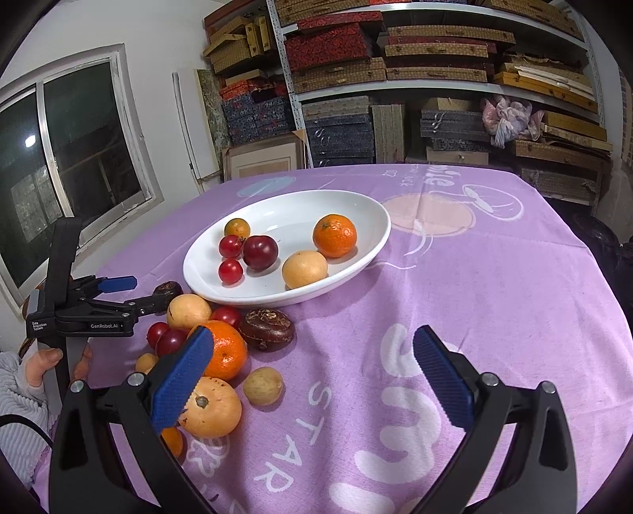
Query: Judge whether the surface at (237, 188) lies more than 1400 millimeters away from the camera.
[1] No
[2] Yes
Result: [1] No
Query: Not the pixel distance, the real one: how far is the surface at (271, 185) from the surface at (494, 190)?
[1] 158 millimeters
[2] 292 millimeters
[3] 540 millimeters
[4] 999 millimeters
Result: [3] 540 millimeters
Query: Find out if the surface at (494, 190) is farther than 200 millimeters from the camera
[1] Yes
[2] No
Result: [1] Yes
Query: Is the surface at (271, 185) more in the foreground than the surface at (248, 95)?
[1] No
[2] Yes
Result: [2] Yes
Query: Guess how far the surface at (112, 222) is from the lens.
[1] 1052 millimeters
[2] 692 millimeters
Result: [1] 1052 millimeters
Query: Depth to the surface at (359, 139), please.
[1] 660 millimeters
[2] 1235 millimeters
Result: [2] 1235 millimeters
